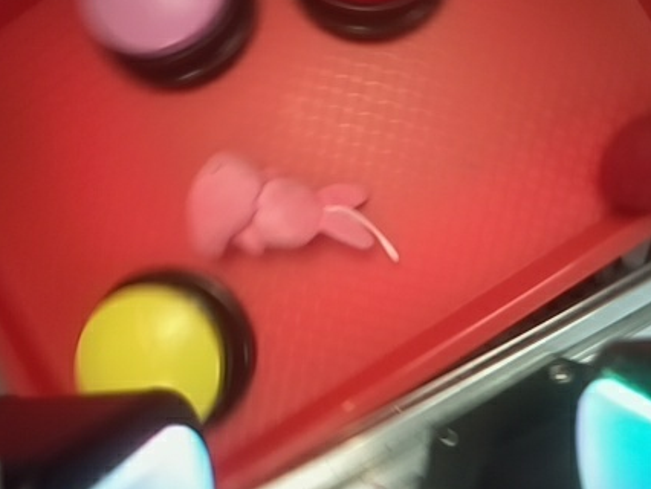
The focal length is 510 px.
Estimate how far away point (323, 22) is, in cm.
25.9
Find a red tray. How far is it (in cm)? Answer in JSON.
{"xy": [476, 119], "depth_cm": 26.3}
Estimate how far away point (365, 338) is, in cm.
26.0
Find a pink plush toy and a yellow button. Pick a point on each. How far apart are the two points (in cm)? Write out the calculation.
Pink plush toy: pixel (248, 210), depth ≈ 23.1 cm
Yellow button: pixel (150, 336), depth ≈ 22.2 cm
Difference across the image ≈ 7.1 cm
Depth difference = 23.1 - 22.2 = 0.9 cm
Straight-line distance = sqrt(difference across the image^2 + depth difference^2) = sqrt(7.1^2 + 0.9^2) = 7.2 cm
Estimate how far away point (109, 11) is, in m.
0.230
